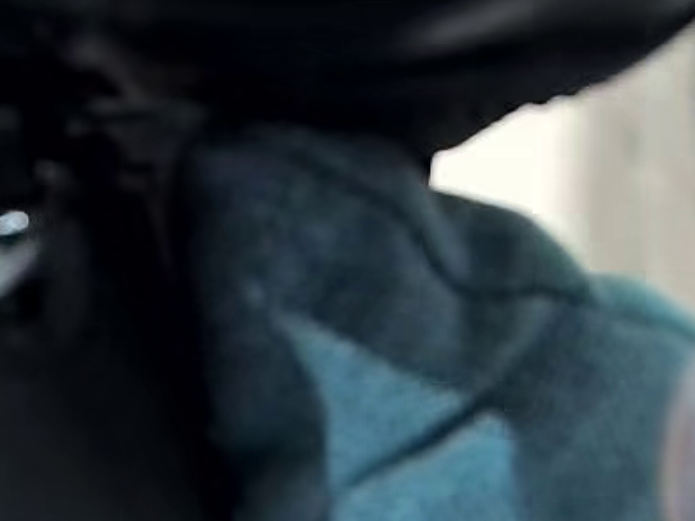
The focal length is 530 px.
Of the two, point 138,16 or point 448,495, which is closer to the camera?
point 138,16

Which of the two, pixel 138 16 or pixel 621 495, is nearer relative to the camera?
pixel 138 16

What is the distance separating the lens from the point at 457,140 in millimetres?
78

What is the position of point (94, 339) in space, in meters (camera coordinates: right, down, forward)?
(-0.032, 0.010, 0.065)

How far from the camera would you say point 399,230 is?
73mm

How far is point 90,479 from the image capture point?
0.071 meters

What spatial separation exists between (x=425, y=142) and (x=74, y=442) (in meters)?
0.063

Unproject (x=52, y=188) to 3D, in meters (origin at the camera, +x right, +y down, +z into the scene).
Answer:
(-0.036, -0.009, 0.062)

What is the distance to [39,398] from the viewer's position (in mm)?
64

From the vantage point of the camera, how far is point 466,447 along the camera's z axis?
76 mm

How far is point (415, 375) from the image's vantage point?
0.074 meters

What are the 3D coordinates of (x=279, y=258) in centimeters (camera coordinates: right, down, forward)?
(-0.9, 0.0, 7.2)

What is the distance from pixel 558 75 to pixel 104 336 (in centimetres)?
6.7

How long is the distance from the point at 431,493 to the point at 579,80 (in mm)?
60

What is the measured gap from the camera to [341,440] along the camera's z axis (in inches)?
3.01

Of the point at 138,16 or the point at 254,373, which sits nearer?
the point at 138,16

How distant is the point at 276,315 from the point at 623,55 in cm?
5.6

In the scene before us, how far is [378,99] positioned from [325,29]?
0.013 m

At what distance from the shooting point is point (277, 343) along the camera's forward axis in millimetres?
74

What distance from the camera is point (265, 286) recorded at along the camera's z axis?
73 millimetres
